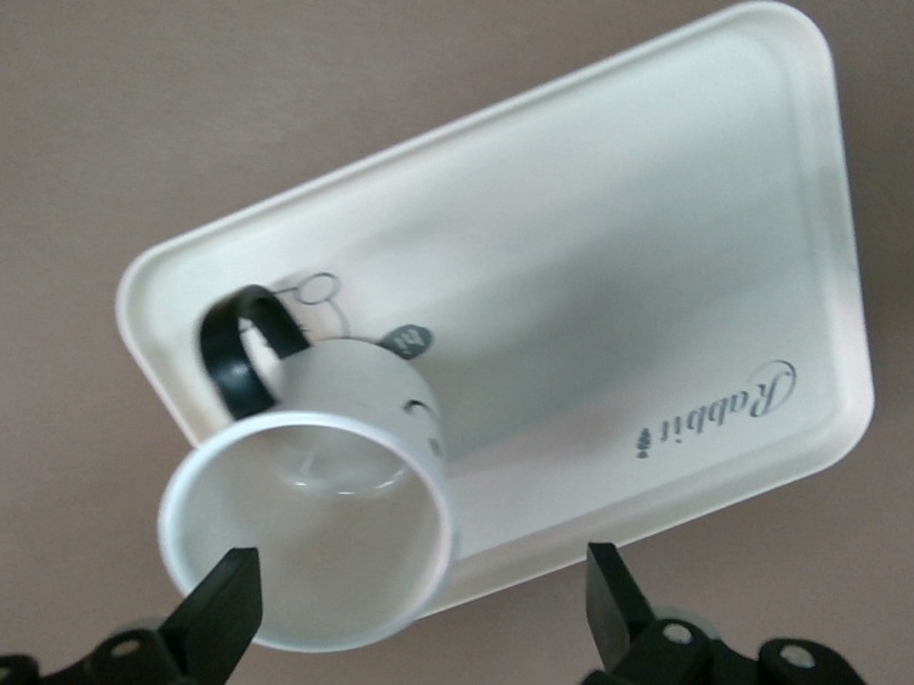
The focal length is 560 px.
### With the camera's rightward direction counted as positive, is the sideways correction the gripper needs to line up with the black loop handle positive or negative?
negative

### Does hugging the left side of the frame give more or less clearance from the black loop handle than hugging the right side?
less

